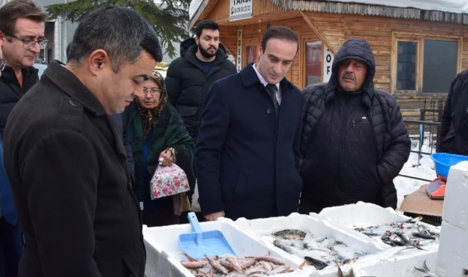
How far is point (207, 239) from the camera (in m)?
2.744
